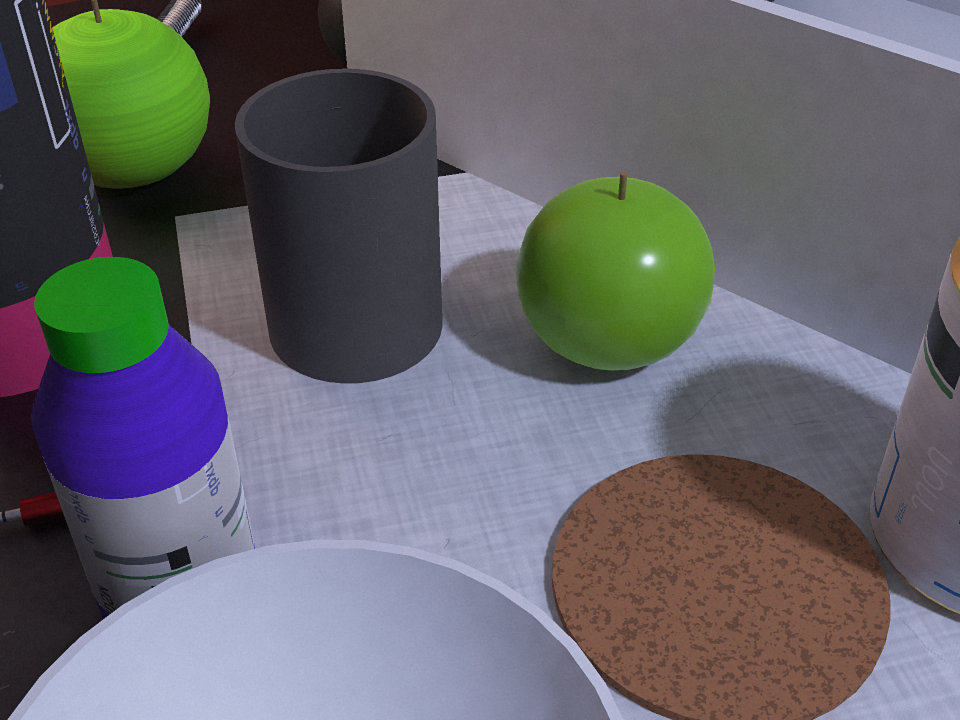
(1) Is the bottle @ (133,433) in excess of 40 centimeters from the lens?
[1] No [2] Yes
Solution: 1
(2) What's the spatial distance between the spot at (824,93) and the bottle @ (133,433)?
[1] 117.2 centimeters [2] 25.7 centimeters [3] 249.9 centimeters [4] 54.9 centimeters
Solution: 2
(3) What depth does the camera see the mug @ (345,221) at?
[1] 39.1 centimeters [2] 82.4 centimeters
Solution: 1
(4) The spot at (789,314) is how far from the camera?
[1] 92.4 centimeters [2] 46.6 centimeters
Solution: 2
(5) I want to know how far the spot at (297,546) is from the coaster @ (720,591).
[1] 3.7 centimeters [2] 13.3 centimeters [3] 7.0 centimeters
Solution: 2
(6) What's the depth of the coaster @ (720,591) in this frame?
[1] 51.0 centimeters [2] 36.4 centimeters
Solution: 2
